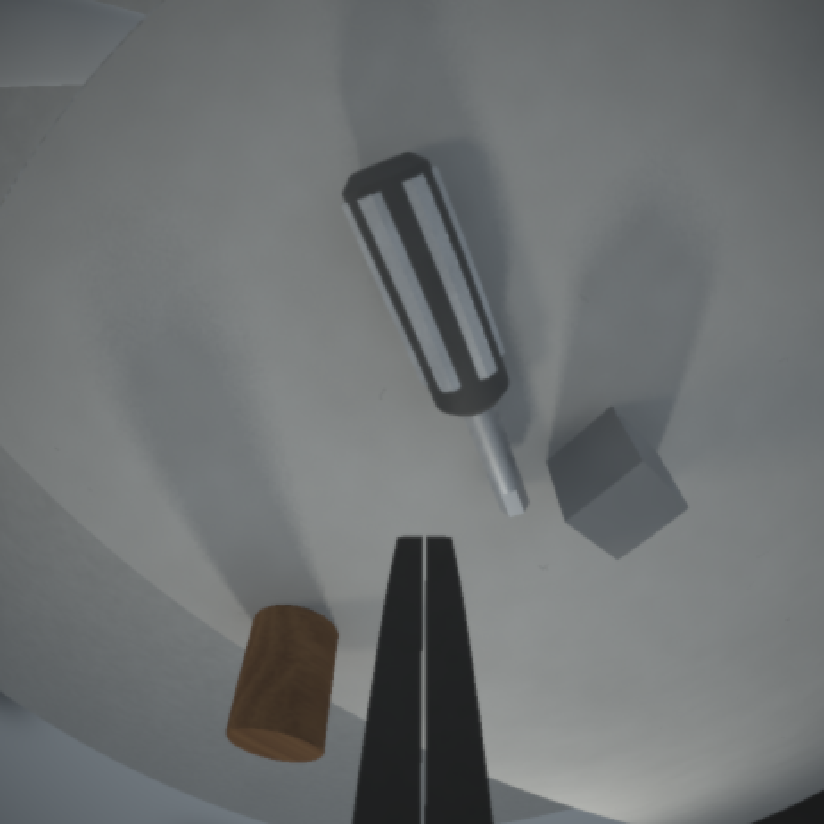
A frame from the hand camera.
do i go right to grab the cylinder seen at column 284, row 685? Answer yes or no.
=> no
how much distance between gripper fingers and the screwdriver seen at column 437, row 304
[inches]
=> 2.5 inches
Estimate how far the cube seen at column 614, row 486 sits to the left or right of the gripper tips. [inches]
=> right 1.9 inches
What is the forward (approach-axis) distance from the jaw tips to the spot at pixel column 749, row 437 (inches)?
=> 1.0 inches
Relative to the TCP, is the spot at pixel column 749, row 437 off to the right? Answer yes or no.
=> yes
